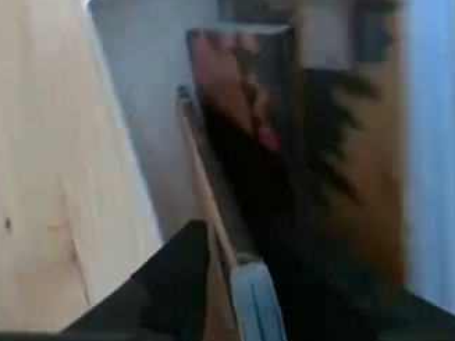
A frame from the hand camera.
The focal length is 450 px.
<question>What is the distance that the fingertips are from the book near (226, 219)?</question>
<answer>6 millimetres.</answer>
